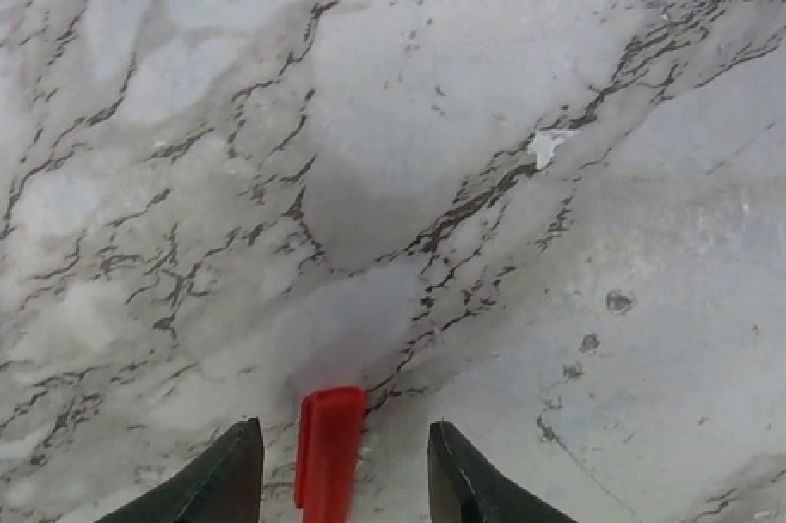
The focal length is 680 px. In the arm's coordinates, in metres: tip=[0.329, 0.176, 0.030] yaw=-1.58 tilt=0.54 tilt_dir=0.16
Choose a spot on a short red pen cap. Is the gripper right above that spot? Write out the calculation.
Short red pen cap: at (327, 463)
Where the gripper would land: (348, 423)
Gap right in the picture ≈ -0.006 m
Gap up in the picture ≈ -0.011 m
Picture right, in the arm's axes = (cos(yaw), sin(yaw)) = (cos(-1.58), sin(-1.58)) = (-0.009, -1.000)
Picture up, in the arm's axes = (-sin(yaw), cos(yaw)) = (1.000, -0.009)
Move = gap right × picture right + gap up × picture up = -0.006 × (-0.009, -1.000) + (-0.011) × (1.000, -0.009) = (-0.011, 0.006) m
New position = tip + move = (0.329, 0.176) + (-0.011, 0.006) = (0.318, 0.182) m
Length of the move = √((-0.011)² + 0.006²) = 0.013 m
Lined up (within 0.02 m)? 0.013 < 0.02, so yes
